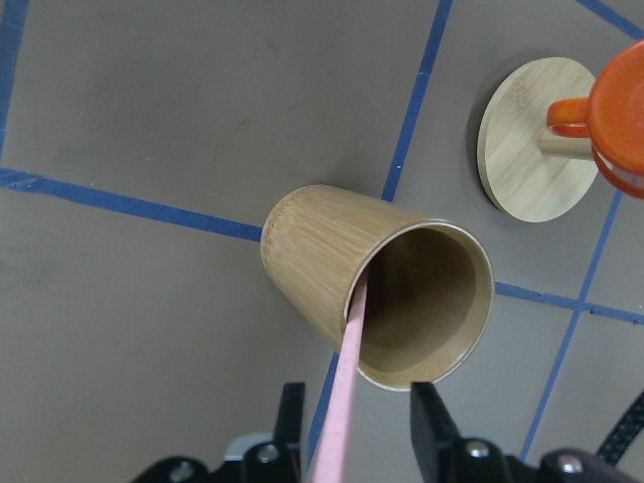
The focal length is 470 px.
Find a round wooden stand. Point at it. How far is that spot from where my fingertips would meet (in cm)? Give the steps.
Where the fingertips would meet: at (359, 413), depth ≈ 16.0 cm
Round wooden stand: at (523, 141), depth ≈ 35.6 cm
Forward = object depth − fingertip depth = 35.6 − 16.0 = 19.6 cm
Right of the fingertips ≈ 13.9 cm
Down from the fingertips ≈ -13.5 cm
Total distance = √(forward² + right² + down²) = √(19.6² + 13.9² + (-13.5)²) = 27.6 cm
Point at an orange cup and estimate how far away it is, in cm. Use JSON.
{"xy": [619, 121], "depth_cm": 21.8}
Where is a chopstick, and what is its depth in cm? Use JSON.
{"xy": [347, 373], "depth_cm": 16.0}
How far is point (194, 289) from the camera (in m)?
0.297
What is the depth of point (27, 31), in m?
0.234
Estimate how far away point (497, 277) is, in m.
0.393
